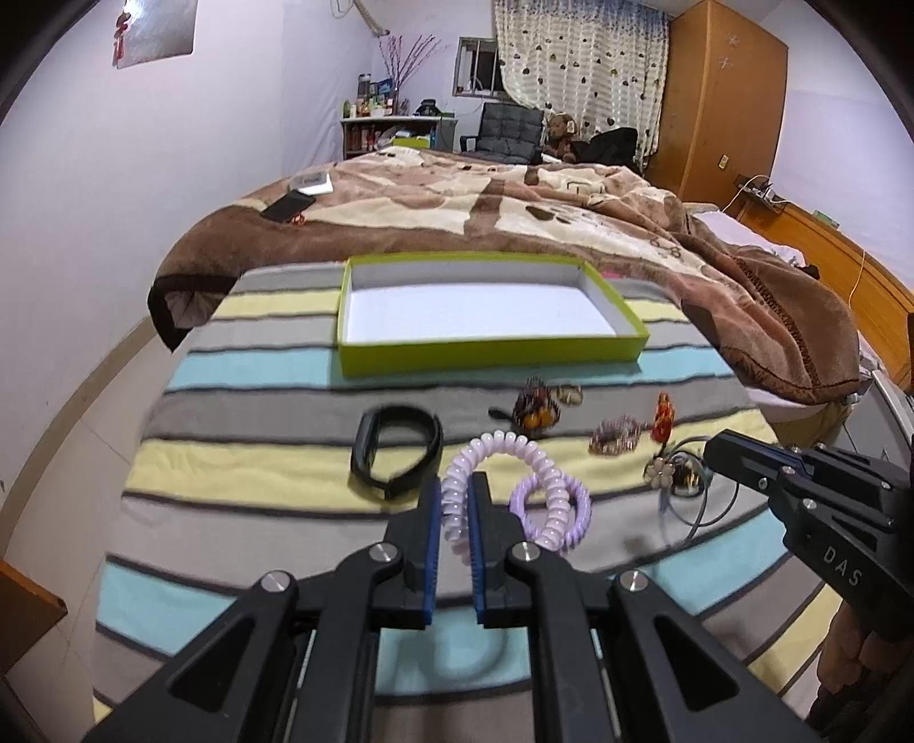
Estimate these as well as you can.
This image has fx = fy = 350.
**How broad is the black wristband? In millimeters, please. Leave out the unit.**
52

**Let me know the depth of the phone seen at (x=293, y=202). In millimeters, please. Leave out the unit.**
707

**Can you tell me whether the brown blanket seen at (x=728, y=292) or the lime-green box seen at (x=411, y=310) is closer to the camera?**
lime-green box

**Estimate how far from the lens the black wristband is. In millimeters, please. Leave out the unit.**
228

